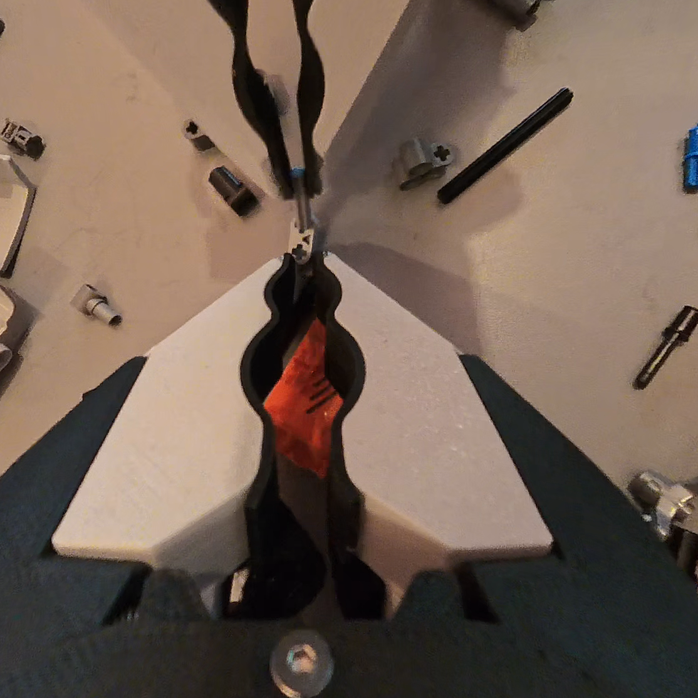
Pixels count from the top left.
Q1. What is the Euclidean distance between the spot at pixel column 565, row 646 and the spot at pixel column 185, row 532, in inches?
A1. ~1.8 inches

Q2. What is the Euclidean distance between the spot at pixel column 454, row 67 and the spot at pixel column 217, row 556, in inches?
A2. ~6.0 inches

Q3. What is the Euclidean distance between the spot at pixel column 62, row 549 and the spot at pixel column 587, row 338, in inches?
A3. ~5.1 inches

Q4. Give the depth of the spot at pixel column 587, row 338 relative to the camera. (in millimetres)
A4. ~141 millimetres

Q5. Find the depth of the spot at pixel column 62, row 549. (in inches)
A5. ~2.5 inches

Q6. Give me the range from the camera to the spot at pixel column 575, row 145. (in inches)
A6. ~5.8 inches

